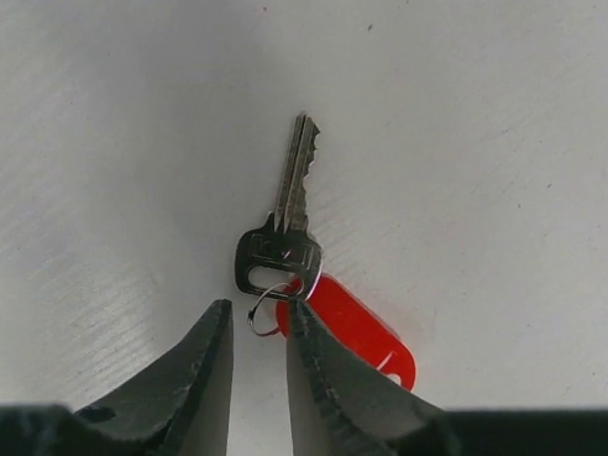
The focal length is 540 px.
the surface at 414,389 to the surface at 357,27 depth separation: 2.5 centimetres
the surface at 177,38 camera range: 14.0 centimetres
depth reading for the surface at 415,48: 15.3 centimetres
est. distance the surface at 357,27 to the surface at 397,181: 4.4 centimetres
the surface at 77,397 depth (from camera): 15.3 centimetres
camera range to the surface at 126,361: 15.4 centimetres
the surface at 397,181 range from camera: 15.9 centimetres
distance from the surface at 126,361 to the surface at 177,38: 9.3 centimetres
